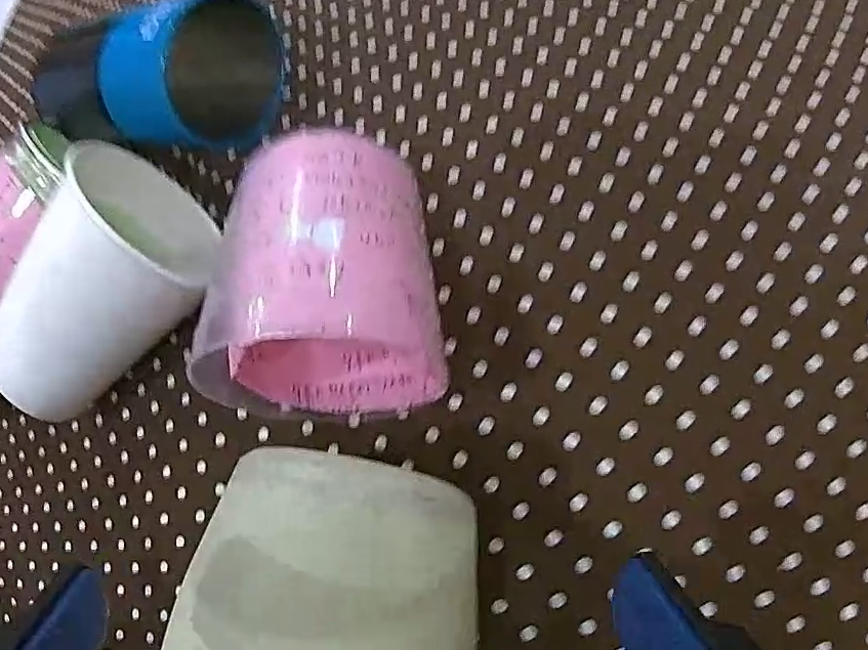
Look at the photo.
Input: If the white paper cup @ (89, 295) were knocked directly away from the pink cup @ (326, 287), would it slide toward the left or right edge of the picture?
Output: Left
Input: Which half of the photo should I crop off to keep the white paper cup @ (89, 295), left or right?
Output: Right
